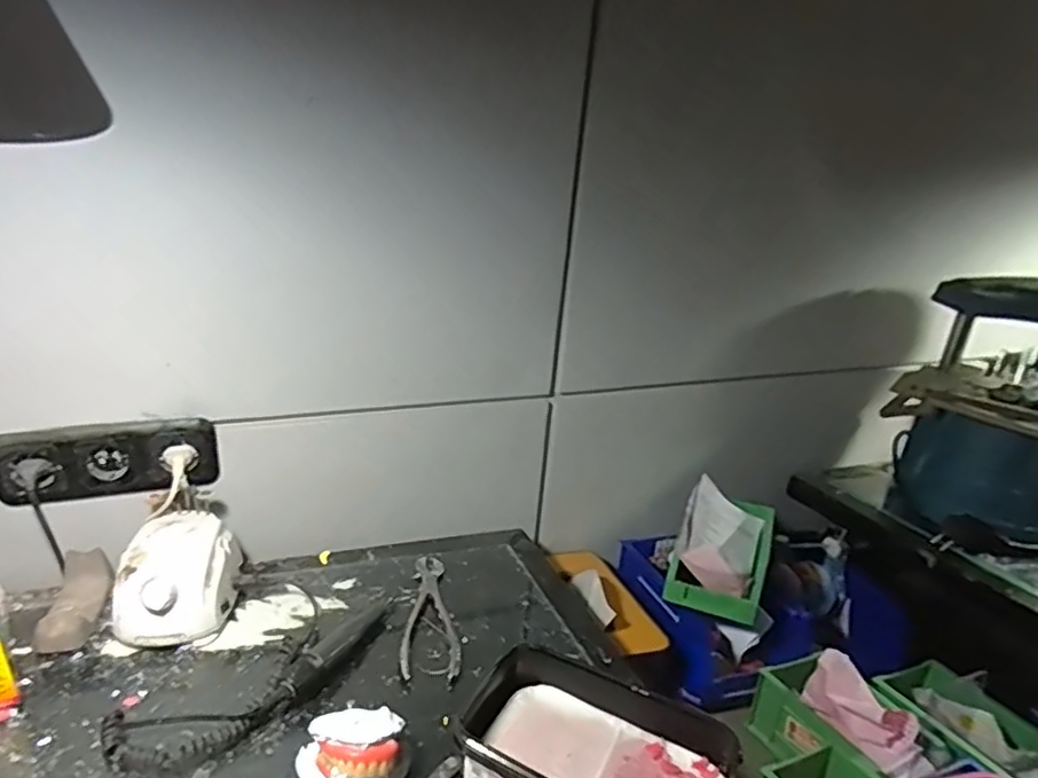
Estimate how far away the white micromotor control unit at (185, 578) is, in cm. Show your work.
Edge pixels: (176, 510), (176, 646)
Actual size across the line of sight: about 13.9 cm
Size in the image = 646 - 510 = 136 px
Focal length: about 670 px
Distance from the camera = focal length * actual size / size in the image = 670 * 13.9 / 136 = 68.5 cm
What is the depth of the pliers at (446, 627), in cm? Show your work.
Edge pixels: (422, 556), (411, 681)
Actual size across the line of sight: about 13.2 cm
Size in the image = sqrt((422 - 411)^2 + (681 - 556)^2) = 125 px
Distance from the camera = focal length * actual size / size in the image = 670 * 13.2 / 125 = 70.8 cm
